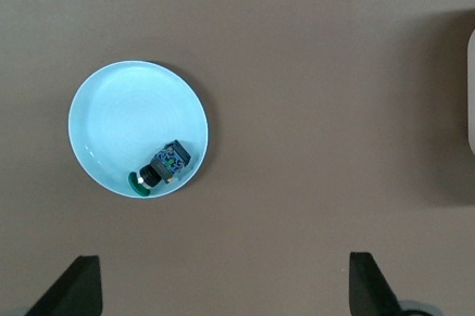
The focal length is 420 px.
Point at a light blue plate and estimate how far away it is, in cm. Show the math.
Location: (110, 109)
Opposite edges: (69, 129), (208, 129)
Span in the image = 208 − 69 = 139 px
Physical span ≈ 18.7 cm
Depth = focal length × physical span / span in the image = 420 × 18.7 / 139 = 56.5 cm
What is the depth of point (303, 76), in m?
0.538
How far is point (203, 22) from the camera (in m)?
0.534
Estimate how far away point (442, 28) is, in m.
0.516
